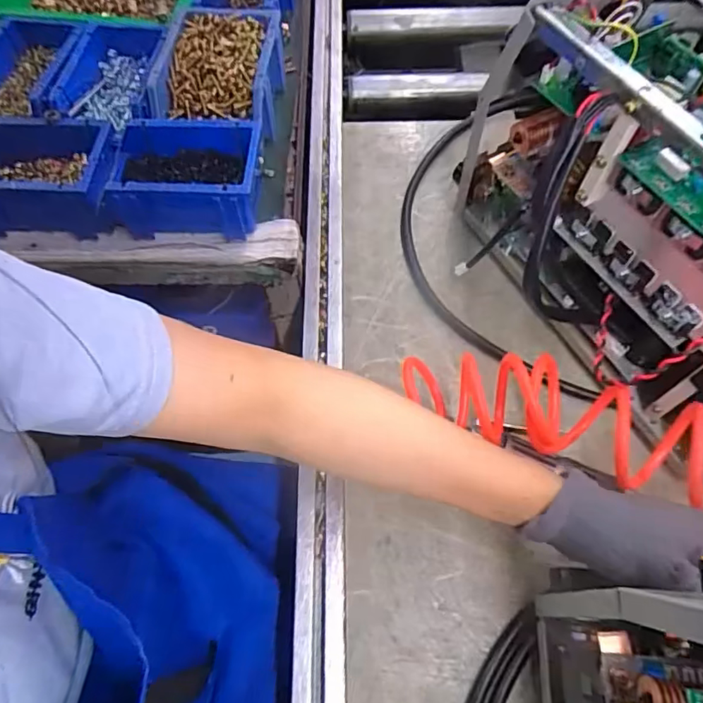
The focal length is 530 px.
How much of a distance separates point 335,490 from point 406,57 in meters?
0.706

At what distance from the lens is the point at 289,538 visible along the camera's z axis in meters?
0.532

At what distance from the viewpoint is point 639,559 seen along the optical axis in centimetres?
30.3

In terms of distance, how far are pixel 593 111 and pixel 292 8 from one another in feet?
1.854

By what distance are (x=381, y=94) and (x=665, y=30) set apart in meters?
0.411

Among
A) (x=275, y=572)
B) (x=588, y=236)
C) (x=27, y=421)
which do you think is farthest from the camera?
(x=275, y=572)

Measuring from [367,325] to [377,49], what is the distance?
20.95 inches

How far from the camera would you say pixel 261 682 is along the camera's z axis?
0.464 meters

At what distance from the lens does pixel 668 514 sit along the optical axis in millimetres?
320

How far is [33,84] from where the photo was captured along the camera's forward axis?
628 millimetres

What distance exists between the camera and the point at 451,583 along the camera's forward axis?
424mm

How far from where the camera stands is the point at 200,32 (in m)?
0.609

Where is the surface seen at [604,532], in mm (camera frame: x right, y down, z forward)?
(148, 106, 310)

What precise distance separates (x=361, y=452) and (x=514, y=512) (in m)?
0.106

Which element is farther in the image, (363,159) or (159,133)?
(363,159)

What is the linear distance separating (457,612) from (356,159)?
496 millimetres

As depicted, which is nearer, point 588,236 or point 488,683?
point 488,683

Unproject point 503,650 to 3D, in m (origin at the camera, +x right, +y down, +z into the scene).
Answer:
(0.115, 0.227, 0.401)

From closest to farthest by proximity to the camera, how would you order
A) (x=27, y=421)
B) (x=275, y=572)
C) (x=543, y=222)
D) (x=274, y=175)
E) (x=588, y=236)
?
(x=27, y=421) → (x=543, y=222) → (x=588, y=236) → (x=275, y=572) → (x=274, y=175)

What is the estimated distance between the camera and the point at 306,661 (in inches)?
15.80

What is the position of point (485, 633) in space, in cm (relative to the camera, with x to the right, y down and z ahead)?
(10.3, 21.7, 40.7)

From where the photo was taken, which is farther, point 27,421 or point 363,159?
point 363,159

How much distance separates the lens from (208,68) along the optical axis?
0.585m
